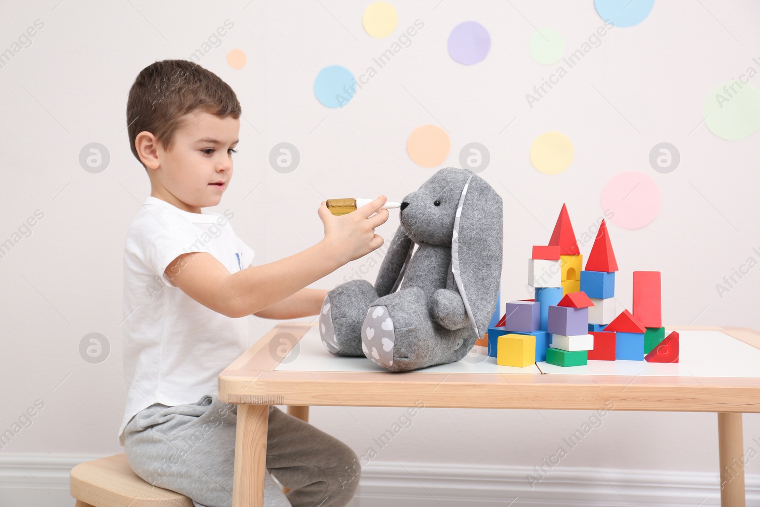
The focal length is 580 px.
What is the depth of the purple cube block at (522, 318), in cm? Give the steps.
Edge pixels: (505, 316), (539, 316)
Real span ≈ 4.5 cm
Span in pixels = 539 - 505 = 34 px
Distance from the camera = focal length · real span / span in pixels = 580 · 4.5 / 34 = 76.8 cm
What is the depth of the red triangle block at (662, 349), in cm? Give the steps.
Edge pixels: (644, 357), (678, 357)
Real span ≈ 4.5 cm
Span in pixels = 678 - 644 = 34 px
Distance from the camera = focal length · real span / span in pixels = 580 · 4.5 / 34 = 76.8 cm
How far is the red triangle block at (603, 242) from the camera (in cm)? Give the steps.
Edge pixels: (604, 219), (585, 270)
Real span ≈ 7.6 cm
Span in pixels = √((604 - 585)² + (270 - 219)²) = 54 px
Distance from the camera = focal length · real span / span in pixels = 580 · 7.6 / 54 = 81.6 cm
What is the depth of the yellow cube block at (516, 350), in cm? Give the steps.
Edge pixels: (497, 350), (535, 350)
Real span ≈ 4.8 cm
Span in pixels = 535 - 497 = 38 px
Distance from the camera = focal length · real span / span in pixels = 580 · 4.8 / 38 = 73.3 cm
